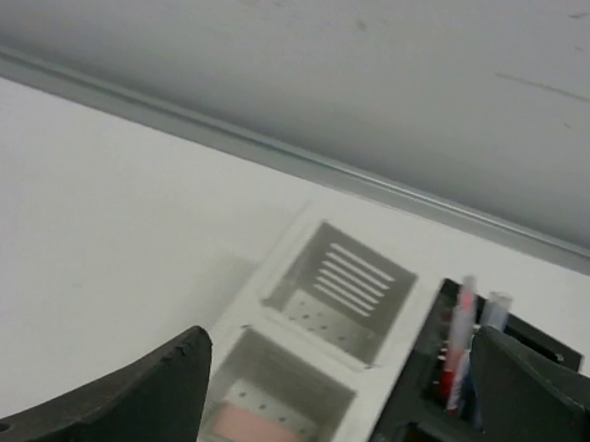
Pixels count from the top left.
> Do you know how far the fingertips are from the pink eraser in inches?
The Euclidean distance from the gripper fingertips to the pink eraser is 7.8 inches.
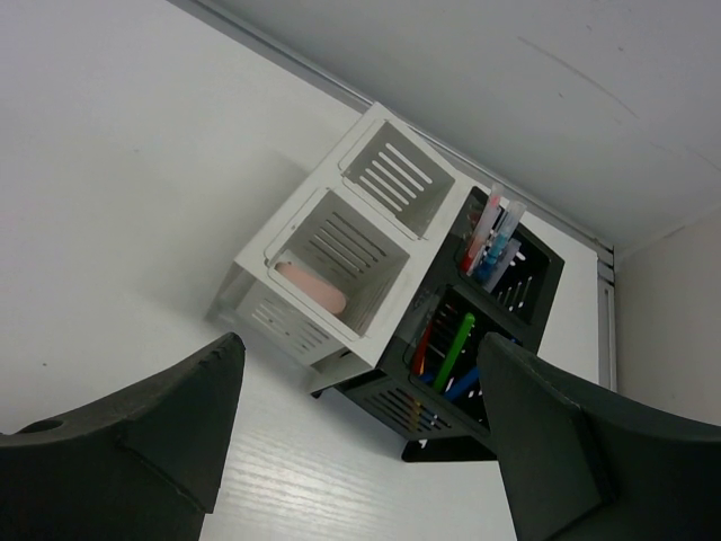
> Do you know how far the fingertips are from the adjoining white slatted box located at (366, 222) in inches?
The Euclidean distance from the gripper fingertips to the adjoining white slatted box located at (366, 222) is 6.8 inches.
